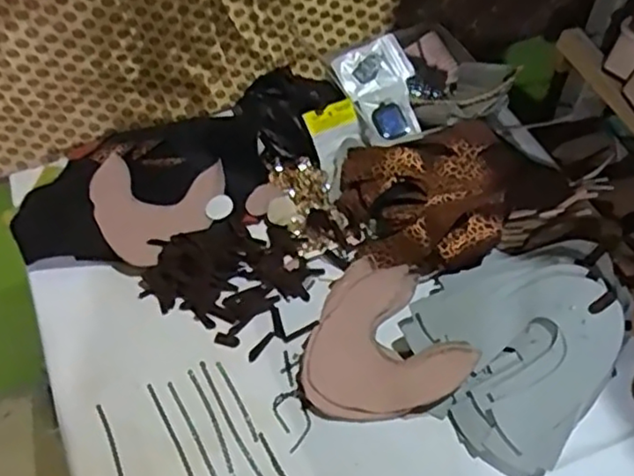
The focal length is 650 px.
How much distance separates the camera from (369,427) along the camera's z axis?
680 mm

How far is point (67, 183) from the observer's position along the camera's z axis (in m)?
0.847

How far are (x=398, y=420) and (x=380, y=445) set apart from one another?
33 mm

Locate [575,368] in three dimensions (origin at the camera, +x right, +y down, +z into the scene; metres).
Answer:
(0.252, 0.127, 0.636)

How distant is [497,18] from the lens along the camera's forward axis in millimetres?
1089

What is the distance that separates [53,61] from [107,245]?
294 millimetres

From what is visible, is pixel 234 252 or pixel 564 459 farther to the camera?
pixel 234 252

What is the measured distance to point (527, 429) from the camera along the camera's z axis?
64.1cm

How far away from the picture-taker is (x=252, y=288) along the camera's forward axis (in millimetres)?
776

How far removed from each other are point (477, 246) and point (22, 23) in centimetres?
64.5

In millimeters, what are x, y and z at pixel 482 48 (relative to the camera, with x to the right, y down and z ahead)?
(291, -332, 1147)

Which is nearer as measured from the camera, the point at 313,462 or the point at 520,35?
the point at 313,462

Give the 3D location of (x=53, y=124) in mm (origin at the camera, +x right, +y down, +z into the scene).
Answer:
(-398, -171, 987)

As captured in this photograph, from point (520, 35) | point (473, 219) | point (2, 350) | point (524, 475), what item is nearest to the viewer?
point (524, 475)

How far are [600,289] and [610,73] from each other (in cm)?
30.4

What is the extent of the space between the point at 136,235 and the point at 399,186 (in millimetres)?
321

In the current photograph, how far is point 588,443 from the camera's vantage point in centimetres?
66.3

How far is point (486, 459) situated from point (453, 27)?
0.712 meters

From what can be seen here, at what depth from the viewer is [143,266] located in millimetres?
775

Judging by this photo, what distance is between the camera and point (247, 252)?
80.0 cm

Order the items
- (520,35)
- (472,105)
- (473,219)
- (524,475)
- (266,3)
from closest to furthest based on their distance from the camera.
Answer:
(524,475) → (473,219) → (472,105) → (266,3) → (520,35)

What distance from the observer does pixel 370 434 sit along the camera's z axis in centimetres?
67.5

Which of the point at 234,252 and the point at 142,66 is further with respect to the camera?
the point at 142,66
